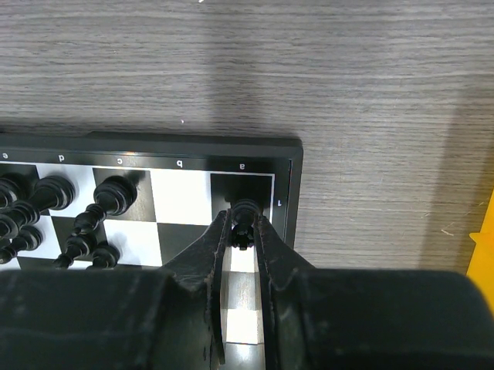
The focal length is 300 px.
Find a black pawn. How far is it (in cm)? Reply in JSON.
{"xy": [116, 194], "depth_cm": 15.4}
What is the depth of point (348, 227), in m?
0.18
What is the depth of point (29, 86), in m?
0.16
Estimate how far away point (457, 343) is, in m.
0.03
